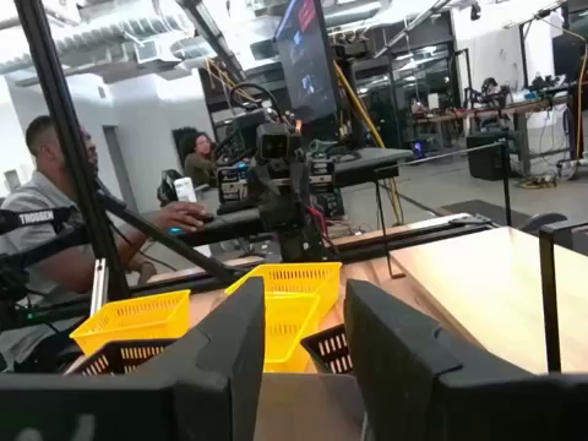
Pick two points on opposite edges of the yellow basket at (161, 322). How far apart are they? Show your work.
True size ≈ 16.4 cm
Opposite edges: (71, 334), (188, 311)
Size in pixels = √((188 - 71)² + (334 - 311)²) = 119 px
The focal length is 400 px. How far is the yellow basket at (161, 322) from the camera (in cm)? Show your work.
Distance = focal length · true size / size in pixels = 400 · 16.4 / 119 = 55.1 cm
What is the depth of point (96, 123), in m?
4.552
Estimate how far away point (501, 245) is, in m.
0.581
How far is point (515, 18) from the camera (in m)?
4.103
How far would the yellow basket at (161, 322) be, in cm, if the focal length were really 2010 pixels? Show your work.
Distance = focal length · true size / size in pixels = 2010 · 16.4 / 119 = 277.0 cm
